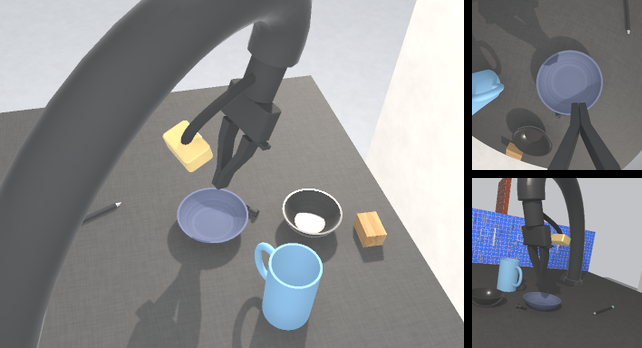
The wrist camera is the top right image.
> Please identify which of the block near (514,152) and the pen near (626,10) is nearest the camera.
That would be the pen.
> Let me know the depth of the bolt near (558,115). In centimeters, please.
It's roughly 19.7 cm from the lens.
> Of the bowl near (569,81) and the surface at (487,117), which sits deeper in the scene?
That would be the surface at (487,117).
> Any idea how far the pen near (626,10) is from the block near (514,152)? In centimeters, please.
About 42.0 cm.
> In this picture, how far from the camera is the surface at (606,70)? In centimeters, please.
Its depth is about 17.9 cm.
